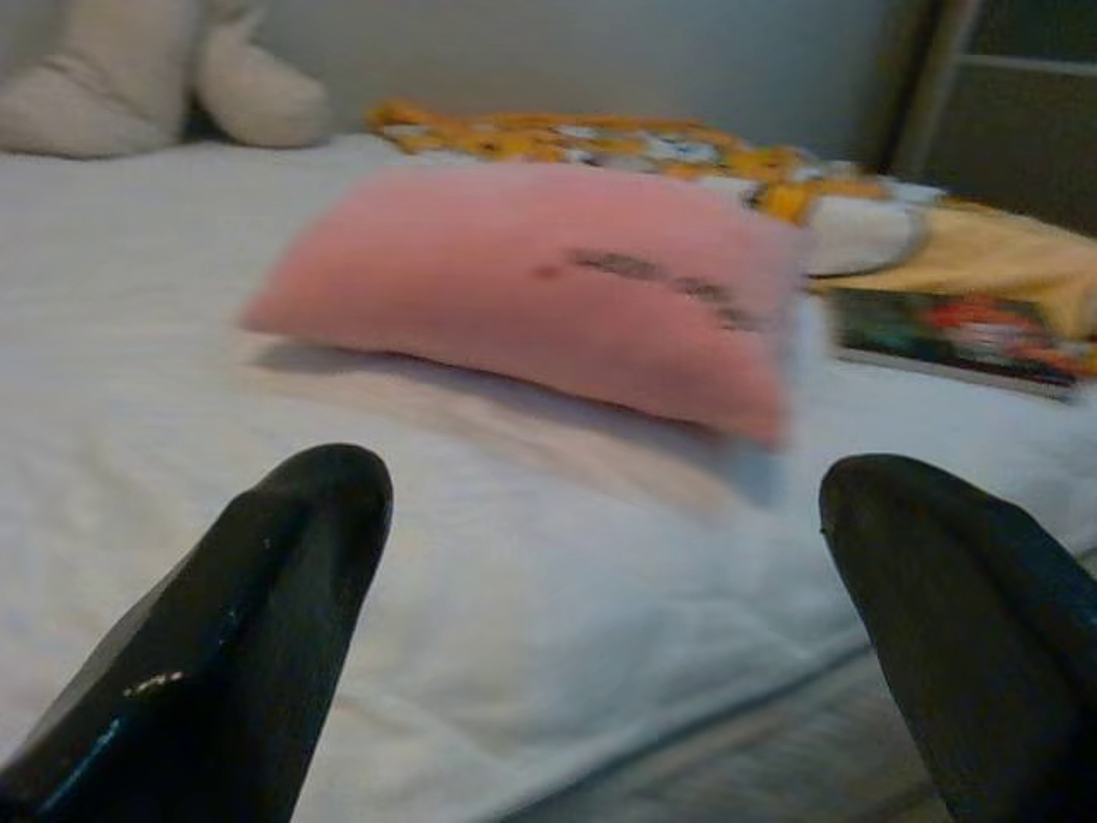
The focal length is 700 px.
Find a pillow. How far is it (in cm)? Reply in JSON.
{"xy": [530, 282], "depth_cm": 43.2}
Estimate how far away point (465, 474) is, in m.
0.42
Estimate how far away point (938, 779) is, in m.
0.08
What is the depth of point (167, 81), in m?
1.00
